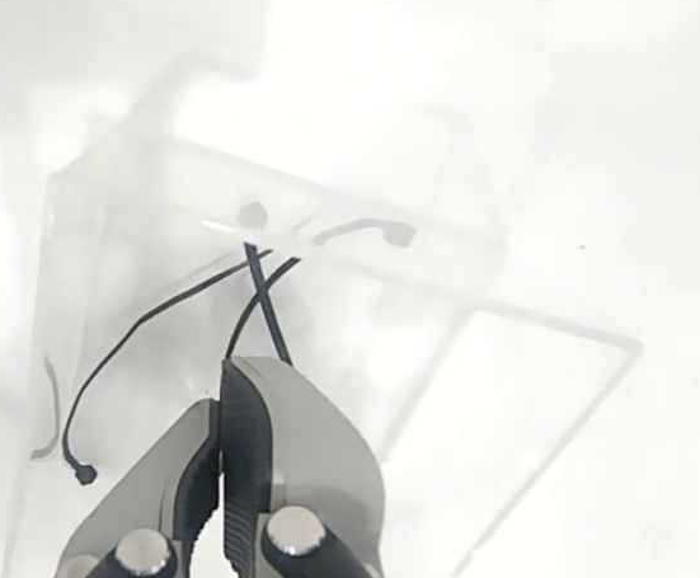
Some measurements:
- depth at pixel (362, 394): 0.148 meters.
- 3D dist pixel (487, 114) to pixel (34, 416): 0.124 meters.
- pixel (34, 416) depth from viewpoint: 0.130 meters.
- pixel (137, 485) z distance from camera: 0.090 meters.
- depth at pixel (487, 114): 0.129 meters.
- pixel (324, 73) to pixel (447, 277) straight line: 0.052 meters.
